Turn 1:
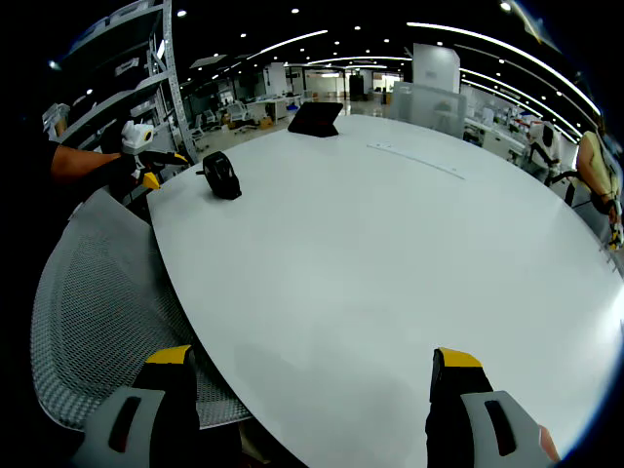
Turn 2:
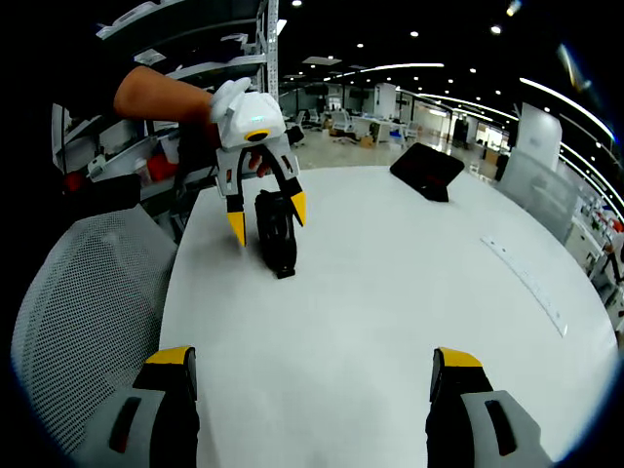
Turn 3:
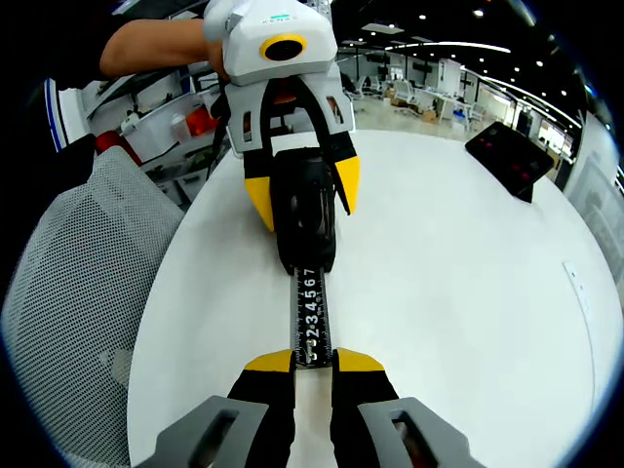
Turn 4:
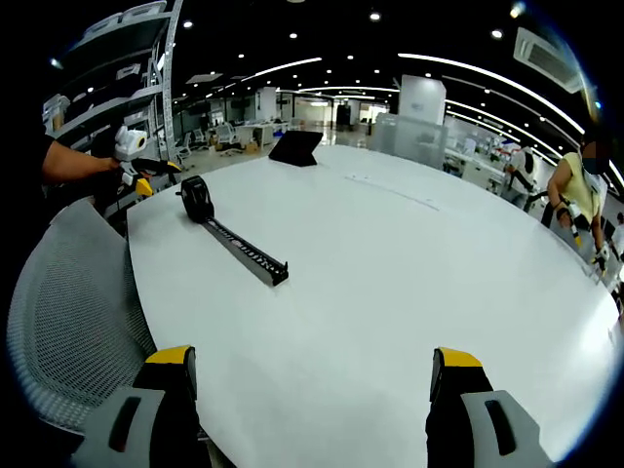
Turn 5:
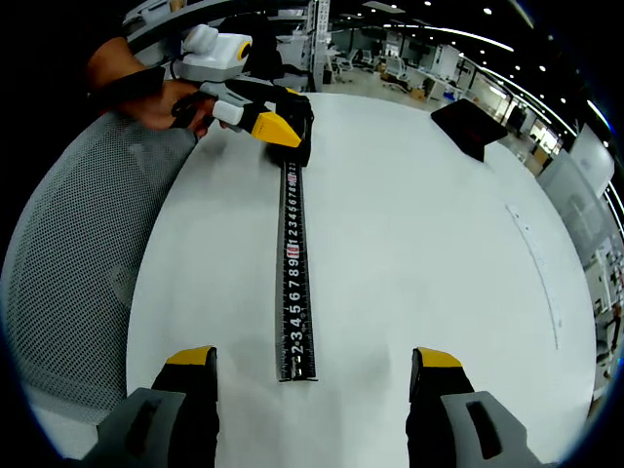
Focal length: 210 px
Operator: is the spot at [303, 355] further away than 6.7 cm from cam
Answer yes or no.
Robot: yes
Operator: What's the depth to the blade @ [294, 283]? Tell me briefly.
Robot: Approximately 15.4 cm.
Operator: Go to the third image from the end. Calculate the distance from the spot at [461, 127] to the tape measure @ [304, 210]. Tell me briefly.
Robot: About 488.1 cm apart.
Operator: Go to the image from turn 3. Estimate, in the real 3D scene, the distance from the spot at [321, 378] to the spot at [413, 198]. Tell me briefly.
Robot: 22.5 cm
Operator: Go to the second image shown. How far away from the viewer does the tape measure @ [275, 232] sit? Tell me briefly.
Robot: Roughly 24.9 cm.
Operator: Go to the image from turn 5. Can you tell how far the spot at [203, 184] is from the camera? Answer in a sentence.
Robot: That's 22.9 cm.
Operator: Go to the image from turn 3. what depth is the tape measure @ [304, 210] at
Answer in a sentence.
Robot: It's 13.7 cm away.
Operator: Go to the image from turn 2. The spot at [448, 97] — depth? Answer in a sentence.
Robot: It's about 373.6 cm away.
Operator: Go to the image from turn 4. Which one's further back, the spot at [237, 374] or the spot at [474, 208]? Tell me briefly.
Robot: Probably the spot at [474, 208].
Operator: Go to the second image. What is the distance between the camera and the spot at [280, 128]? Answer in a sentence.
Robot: I'd estimate 19.5 cm.
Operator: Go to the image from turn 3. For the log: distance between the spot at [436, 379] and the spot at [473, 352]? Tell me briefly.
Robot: 4.1 cm
